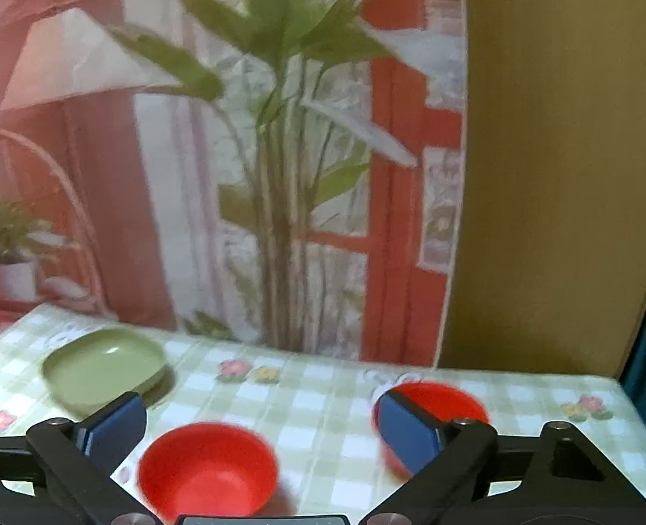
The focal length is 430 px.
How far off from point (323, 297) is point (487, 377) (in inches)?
9.95

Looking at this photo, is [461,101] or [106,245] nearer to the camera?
[461,101]

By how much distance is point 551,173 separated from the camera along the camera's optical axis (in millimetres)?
493

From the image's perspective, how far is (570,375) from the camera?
573 millimetres

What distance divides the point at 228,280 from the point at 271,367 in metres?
0.142

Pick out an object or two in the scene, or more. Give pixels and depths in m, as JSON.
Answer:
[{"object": "red bowl", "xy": [207, 474], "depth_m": 0.365}, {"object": "green plate", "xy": [105, 369], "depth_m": 0.504}, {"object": "green checked cloth", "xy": [323, 412], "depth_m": 0.475}]

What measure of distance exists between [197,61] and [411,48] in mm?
251

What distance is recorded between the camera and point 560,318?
1.811ft

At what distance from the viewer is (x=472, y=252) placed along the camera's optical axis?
546 mm

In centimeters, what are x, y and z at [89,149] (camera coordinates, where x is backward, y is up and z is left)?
(-52.3, 16.2, 31.5)

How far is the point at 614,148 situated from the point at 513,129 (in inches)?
5.72

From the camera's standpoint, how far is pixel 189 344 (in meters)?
0.591

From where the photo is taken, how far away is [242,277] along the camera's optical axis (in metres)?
0.604

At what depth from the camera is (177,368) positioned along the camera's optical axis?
1.754ft

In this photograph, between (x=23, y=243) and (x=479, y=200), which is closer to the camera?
(x=479, y=200)

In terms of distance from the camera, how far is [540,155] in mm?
490

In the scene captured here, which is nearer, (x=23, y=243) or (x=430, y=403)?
(x=430, y=403)

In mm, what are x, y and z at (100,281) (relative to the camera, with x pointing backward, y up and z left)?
(-645, -28, 360)
